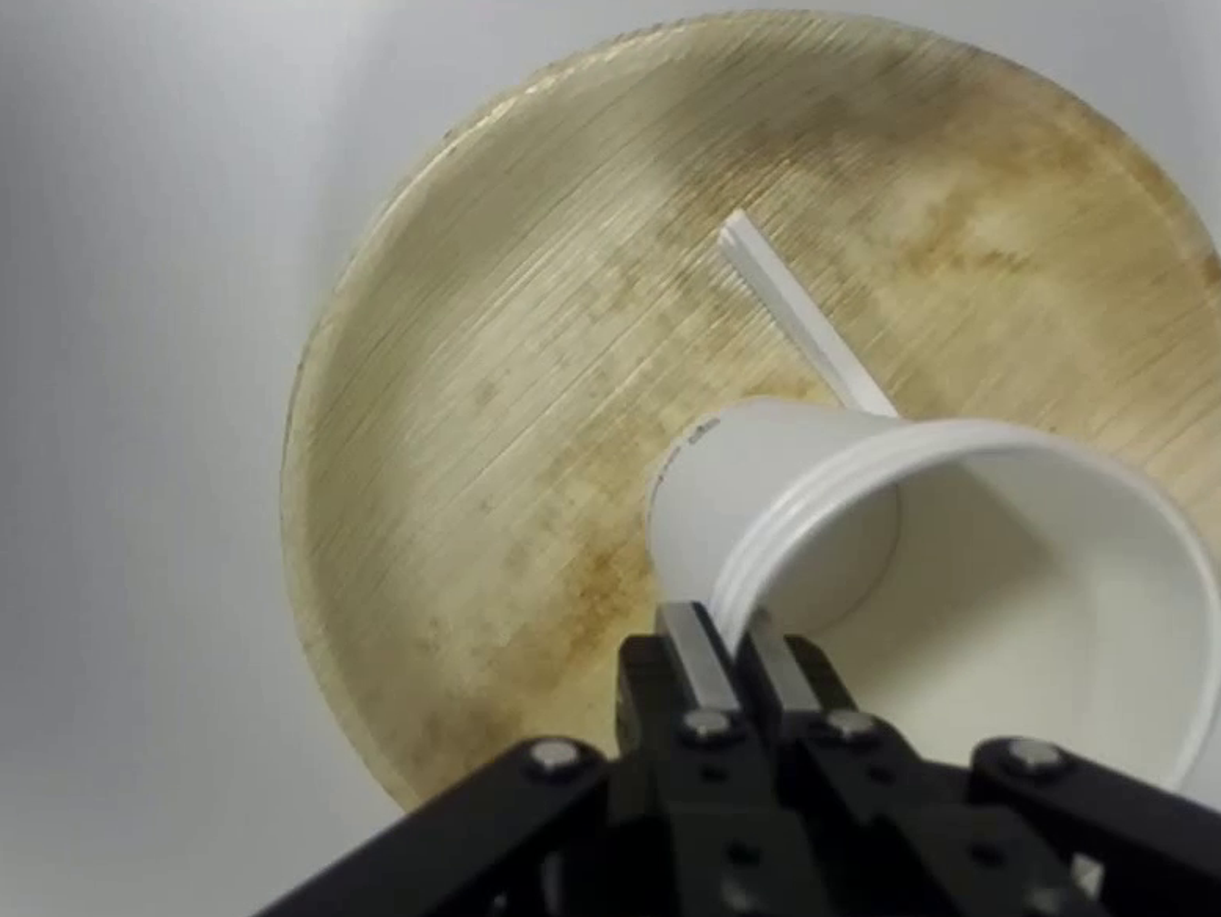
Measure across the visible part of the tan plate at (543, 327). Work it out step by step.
Real span ≈ 23.1 cm
Edge pixels: (283, 485), (1205, 231)
Span in the image = √((1205 − 283)² + (485 − 231)²) = 956 px
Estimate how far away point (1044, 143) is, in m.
0.25
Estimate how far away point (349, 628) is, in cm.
30.0
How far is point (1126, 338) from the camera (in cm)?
27.3
